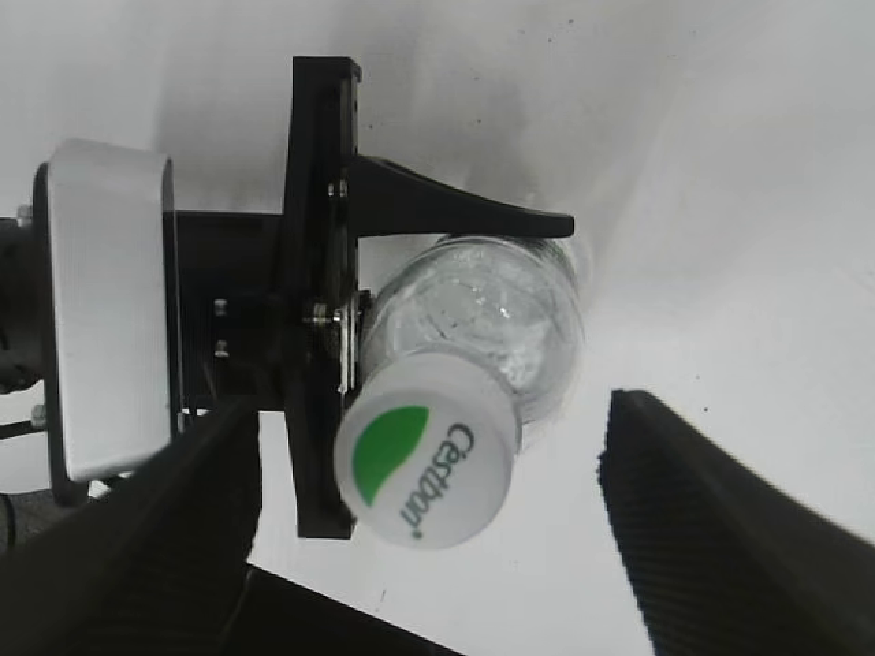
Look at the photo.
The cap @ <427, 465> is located 10 mm from the end effector's fingertips.
